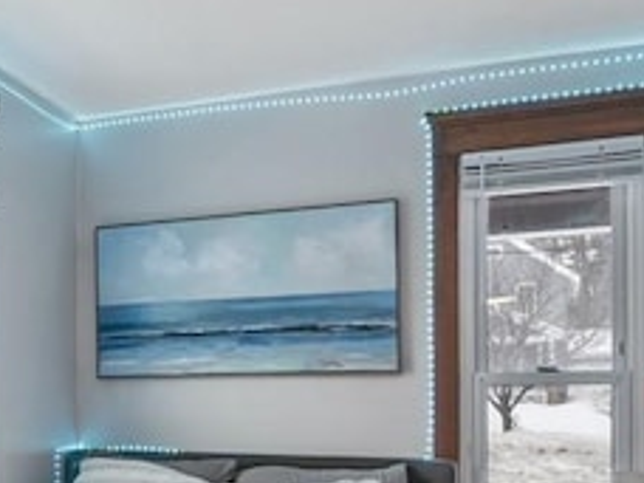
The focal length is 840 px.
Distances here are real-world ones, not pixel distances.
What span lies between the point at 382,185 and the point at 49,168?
1396 mm

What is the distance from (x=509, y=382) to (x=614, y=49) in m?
1.27

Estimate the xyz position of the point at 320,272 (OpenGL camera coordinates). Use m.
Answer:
(-0.02, -0.14, -3.51)

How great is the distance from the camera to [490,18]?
3137 mm

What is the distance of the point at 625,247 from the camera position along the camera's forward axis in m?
3.40

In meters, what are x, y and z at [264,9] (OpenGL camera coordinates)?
(-0.21, 0.74, -2.90)

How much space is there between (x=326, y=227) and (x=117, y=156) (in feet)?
3.33

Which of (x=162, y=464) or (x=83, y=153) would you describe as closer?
(x=162, y=464)

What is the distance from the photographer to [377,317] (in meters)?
3.43

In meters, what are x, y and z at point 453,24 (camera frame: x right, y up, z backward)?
(0.41, 0.72, -3.16)

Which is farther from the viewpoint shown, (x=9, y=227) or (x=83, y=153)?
(x=83, y=153)

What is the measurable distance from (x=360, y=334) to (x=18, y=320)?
1366 millimetres

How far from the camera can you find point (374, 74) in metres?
3.56

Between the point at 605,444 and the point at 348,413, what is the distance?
3.10ft

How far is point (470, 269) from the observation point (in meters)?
3.47

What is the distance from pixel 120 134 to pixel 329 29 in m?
1.17

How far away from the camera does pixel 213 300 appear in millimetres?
3557

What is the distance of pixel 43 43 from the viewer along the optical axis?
3.01 m

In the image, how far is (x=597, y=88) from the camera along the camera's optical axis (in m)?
3.46

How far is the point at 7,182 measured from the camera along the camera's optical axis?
3.21 m
